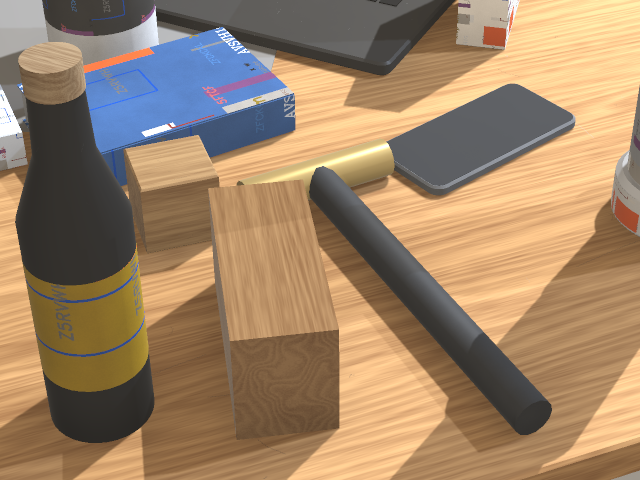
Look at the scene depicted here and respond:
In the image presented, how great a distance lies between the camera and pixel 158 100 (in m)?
0.987

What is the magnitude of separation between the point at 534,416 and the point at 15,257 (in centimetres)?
36.1

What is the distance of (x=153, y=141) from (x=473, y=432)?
0.328 m

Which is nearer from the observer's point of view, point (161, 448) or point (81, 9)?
point (161, 448)

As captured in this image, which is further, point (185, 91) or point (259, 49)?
point (259, 49)

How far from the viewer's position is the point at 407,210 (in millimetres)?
933

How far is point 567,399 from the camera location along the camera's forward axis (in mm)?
785

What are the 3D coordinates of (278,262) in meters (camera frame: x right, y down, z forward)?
(-0.024, 0.013, 0.769)

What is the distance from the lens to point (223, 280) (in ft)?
2.482

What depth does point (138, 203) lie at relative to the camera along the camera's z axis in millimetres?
886

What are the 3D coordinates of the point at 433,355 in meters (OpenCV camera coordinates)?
(0.068, 0.070, 0.816)

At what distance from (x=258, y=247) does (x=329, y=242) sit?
0.433ft

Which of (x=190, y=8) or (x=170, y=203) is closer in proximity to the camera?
(x=170, y=203)

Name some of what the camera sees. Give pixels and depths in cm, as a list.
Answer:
- block [274,310]: 73.6 cm
- hammer [412,277]: 83.6 cm

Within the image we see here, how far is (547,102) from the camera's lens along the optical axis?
3.366ft

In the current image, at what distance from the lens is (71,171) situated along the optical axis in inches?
26.20

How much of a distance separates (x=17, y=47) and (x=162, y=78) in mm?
172

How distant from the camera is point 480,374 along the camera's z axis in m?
0.774
